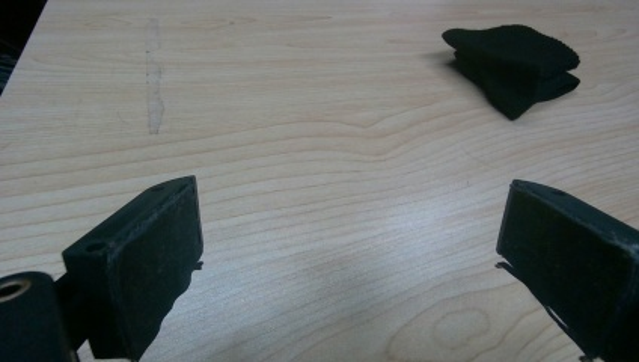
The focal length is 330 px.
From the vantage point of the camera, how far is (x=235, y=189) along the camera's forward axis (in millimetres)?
159

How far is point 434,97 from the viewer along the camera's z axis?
23.3 centimetres

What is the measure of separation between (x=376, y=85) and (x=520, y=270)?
17.7 centimetres

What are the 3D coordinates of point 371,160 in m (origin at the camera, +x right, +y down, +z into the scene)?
(0.029, -0.012, 0.182)

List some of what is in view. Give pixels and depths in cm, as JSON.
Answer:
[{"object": "folded black cloth", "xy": [516, 64], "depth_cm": 22.0}]

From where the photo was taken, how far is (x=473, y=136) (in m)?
0.207

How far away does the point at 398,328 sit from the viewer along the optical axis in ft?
0.399

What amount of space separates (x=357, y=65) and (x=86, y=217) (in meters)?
0.202

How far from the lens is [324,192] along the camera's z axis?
0.163 meters

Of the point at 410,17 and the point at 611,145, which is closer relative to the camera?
the point at 611,145

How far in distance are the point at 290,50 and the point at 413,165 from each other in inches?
5.63

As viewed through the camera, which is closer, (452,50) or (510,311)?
(510,311)

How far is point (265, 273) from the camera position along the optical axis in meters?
0.131

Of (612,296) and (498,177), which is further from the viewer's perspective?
(498,177)

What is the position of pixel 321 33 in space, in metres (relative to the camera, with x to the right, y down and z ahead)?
(0.002, -0.128, 0.284)

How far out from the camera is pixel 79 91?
198 mm

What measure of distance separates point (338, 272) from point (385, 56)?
0.199 m

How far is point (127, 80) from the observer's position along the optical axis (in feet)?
0.690
